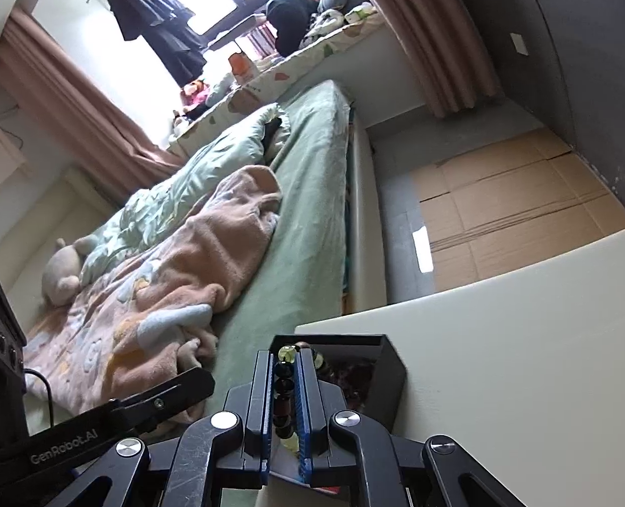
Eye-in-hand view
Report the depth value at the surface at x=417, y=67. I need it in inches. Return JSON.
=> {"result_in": 46.5}
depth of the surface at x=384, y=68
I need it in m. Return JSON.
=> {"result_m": 1.348}
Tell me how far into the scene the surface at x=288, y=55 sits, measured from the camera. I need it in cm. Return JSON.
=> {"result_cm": 151.0}
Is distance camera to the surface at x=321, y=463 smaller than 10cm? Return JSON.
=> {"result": true}
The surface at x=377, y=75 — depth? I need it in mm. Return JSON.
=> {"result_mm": 1378}
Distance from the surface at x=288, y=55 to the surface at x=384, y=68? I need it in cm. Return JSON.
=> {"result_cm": 55.3}
